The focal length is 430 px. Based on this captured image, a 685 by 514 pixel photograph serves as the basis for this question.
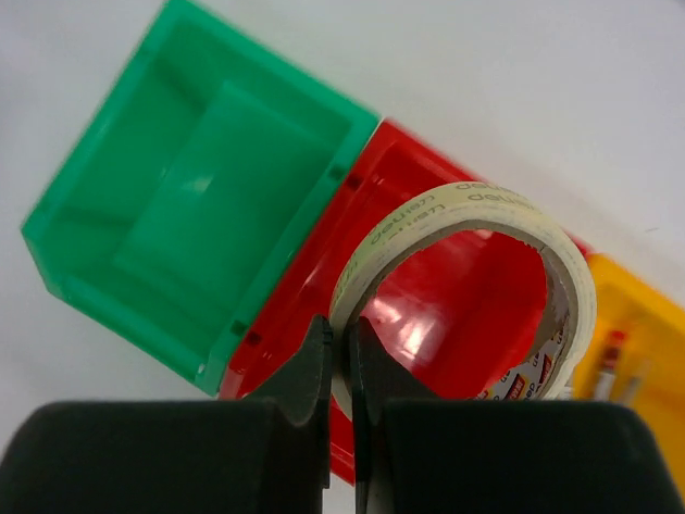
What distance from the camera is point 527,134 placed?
28.0cm

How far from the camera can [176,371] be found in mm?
242

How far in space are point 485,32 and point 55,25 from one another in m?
0.29

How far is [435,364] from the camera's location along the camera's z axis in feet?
0.87

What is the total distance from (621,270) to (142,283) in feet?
0.89

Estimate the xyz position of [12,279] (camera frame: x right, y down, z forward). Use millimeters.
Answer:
(-219, 15, 283)

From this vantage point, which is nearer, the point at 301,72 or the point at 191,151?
the point at 301,72

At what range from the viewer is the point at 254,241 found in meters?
0.28

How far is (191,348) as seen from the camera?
0.793 ft

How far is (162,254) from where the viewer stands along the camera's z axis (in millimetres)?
280

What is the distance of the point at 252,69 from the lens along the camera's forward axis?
21.7cm

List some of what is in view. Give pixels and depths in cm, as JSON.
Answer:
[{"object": "held tape roll", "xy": [473, 201], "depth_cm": 11.1}]

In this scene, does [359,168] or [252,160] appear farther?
[252,160]

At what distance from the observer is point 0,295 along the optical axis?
0.927 ft

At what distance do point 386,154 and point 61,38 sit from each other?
0.804 feet

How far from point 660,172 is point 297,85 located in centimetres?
24.4

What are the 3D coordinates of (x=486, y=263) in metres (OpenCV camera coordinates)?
(0.091, 0.004, 0.270)
